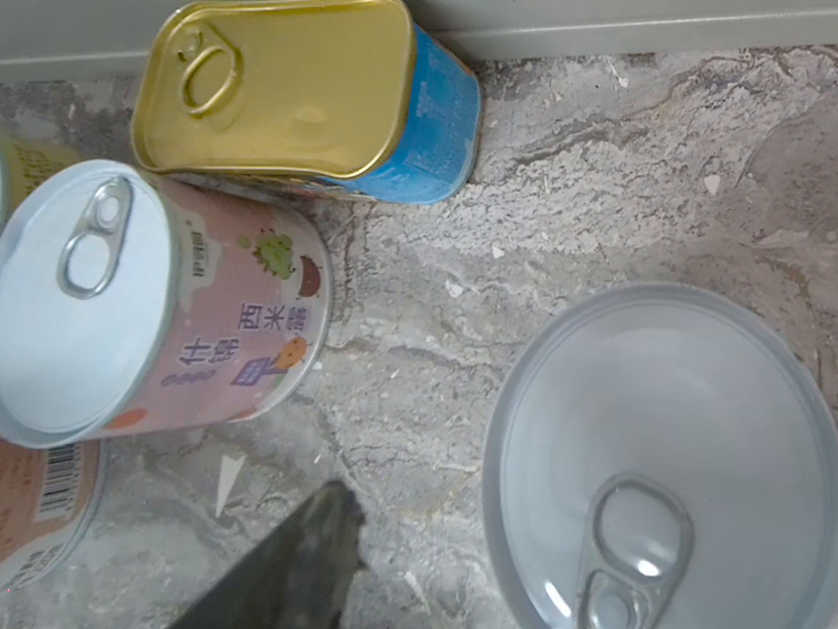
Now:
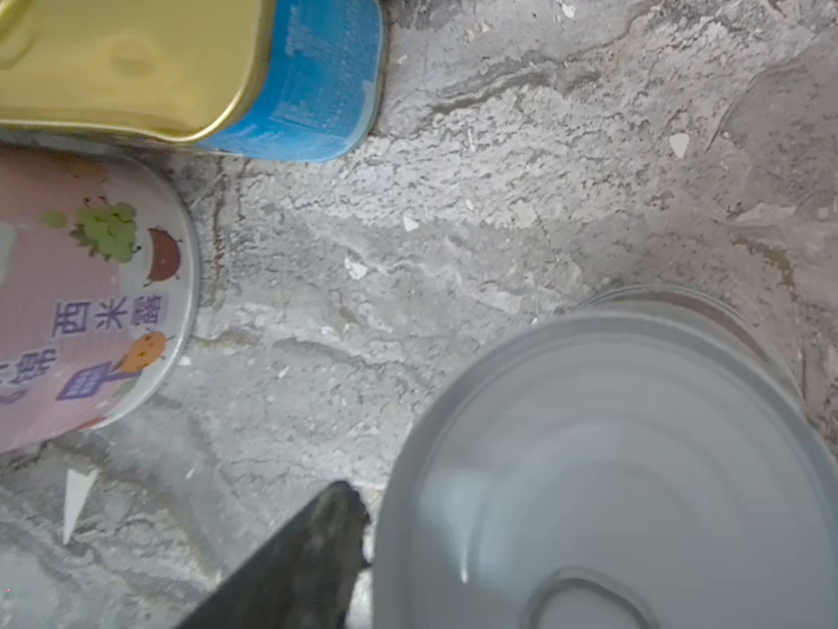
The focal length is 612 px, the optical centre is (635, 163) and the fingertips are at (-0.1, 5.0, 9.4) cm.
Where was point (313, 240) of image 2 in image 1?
[421, 267]
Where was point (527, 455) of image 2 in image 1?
[589, 400]
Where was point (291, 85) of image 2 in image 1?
[418, 139]
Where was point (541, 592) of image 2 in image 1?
[603, 491]
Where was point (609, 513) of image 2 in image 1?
[652, 434]
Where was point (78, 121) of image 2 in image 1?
[271, 166]
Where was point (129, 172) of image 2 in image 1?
[286, 214]
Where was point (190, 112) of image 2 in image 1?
[349, 159]
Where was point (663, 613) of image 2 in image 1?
[694, 508]
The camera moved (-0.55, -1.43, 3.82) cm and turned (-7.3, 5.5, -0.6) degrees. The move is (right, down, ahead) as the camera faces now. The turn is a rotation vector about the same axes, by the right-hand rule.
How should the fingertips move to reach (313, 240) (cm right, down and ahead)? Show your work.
In image 1: (421, 267)
Lens distortion: small, but non-square pixels can throw off triangulation
Depth ≈ 17.1 cm
Right of the camera ≈ -9.0 cm
Down from the camera ≈ 2.0 cm
From the fingertips = (right, down, depth) − fingertips = (-9.0, 2.0, 17.1) − (-0.1, 5.0, 9.4) = (-8.9, -3.0, 7.7) cm
If I closed now, would that point be between the fingertips? no
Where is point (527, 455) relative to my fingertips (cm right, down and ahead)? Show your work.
In image 1: (589, 400)
Lens distortion: small
Without the rotation = (589, 400) rotated by (7.3, -5.5, 0.6) degrees = (530, 315)
Parallax in y = 315 − 455 = -140 px
Pixels from centre = 315 − 163 = 152 px
Depth = (focal length × move down − pixels from centre × move ahead) / parallax = (612 × (-1.43) − 152 × 3.82) / (-140) = (-875.16 − 580.64) / (-140) = -1455.8 / (-140) = 10.4 cm
Right of the camera ≈ -1.8 cm
Down from the camera ≈ 4.6 cm
From the fingertips = (right, down, depth) − fingertips = (-1.8, 4.6, 10.4) − (-0.1, 5.0, 9.4) = (-1.7, -0.4, 1.0) cm
If I closed now, would that point be between the fingertips? maybe
